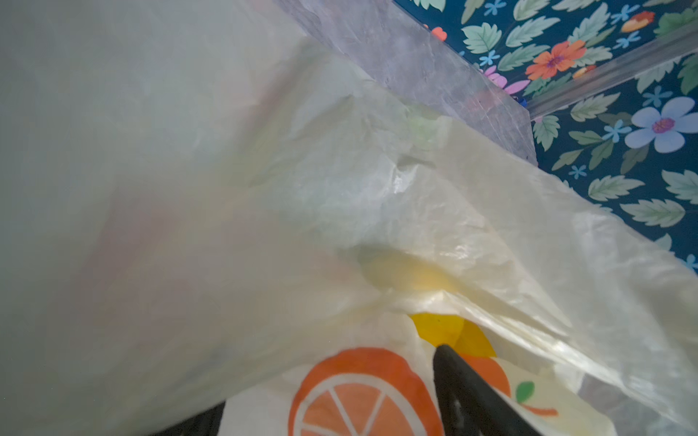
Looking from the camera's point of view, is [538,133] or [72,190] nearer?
[72,190]

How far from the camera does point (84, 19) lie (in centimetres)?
15.1

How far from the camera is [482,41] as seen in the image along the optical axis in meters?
0.430

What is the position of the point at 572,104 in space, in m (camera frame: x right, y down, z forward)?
(0.528, -0.242, 0.539)

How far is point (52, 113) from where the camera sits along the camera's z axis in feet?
0.448

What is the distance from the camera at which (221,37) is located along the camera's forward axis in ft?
0.643

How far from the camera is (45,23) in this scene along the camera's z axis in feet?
0.462

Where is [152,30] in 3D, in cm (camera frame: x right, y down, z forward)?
(-12.7, -12.5, 17.0)

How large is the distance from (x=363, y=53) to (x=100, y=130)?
10.12 inches

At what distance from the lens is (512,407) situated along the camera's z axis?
0.064 meters

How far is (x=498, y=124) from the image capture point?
1.497 feet

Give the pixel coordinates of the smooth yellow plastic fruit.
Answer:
[445,328]

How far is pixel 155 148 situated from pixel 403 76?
0.294 m

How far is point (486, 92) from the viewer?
44.7 centimetres

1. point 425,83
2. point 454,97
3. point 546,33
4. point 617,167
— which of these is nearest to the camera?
point 425,83

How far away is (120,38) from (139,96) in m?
0.038

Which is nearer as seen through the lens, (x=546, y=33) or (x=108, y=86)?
(x=108, y=86)

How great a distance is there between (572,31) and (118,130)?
0.651 meters
